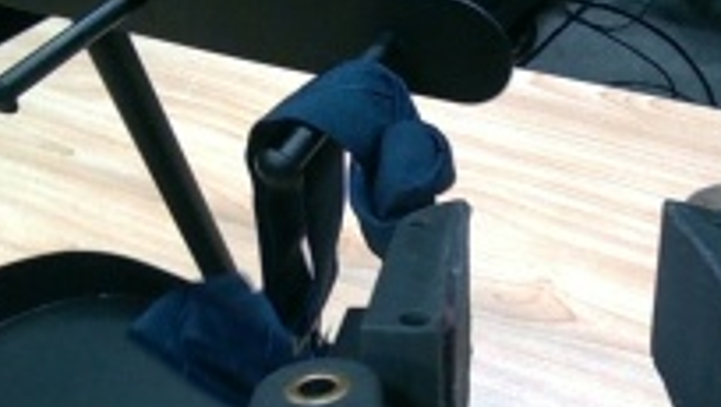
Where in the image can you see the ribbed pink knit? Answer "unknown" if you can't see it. unknown
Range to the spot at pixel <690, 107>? 410 mm
